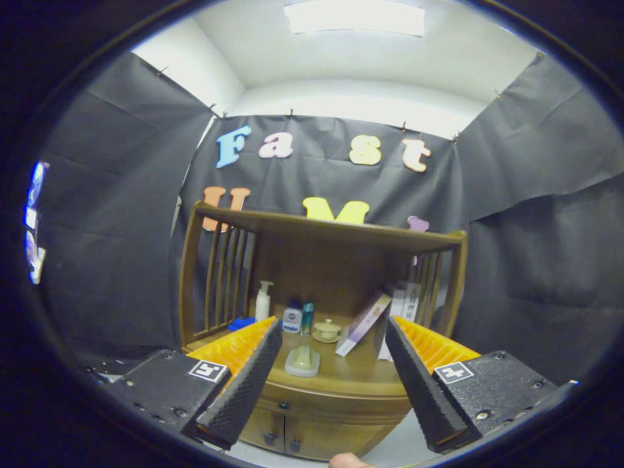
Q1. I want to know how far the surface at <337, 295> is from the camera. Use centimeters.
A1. Approximately 66.3 centimeters.

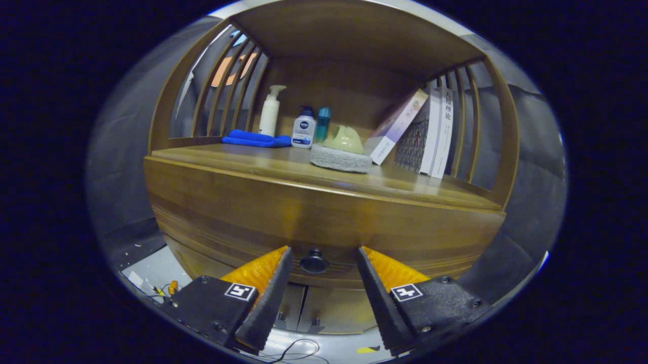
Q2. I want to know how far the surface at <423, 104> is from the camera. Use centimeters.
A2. Approximately 30.3 centimeters.

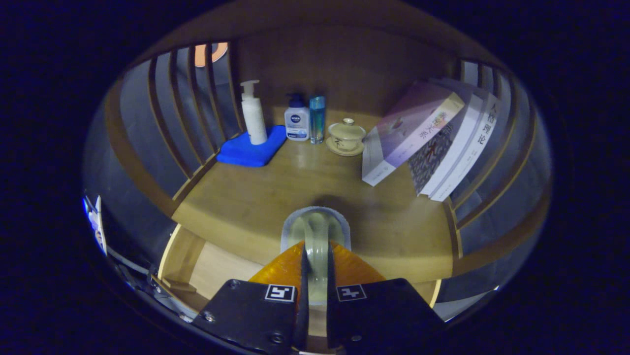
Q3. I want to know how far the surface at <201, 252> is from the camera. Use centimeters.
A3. Approximately 23.3 centimeters.

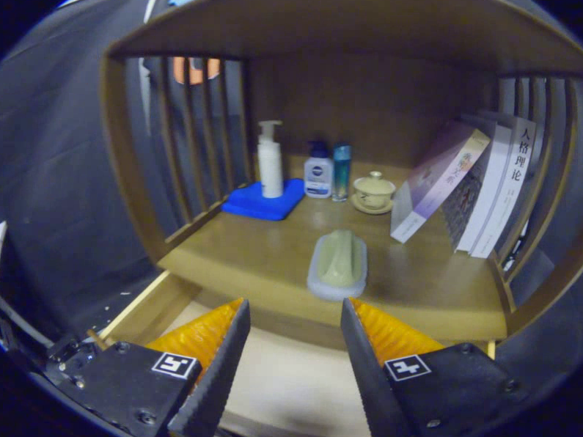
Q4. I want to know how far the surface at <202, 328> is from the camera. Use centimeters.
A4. Approximately 10.4 centimeters.

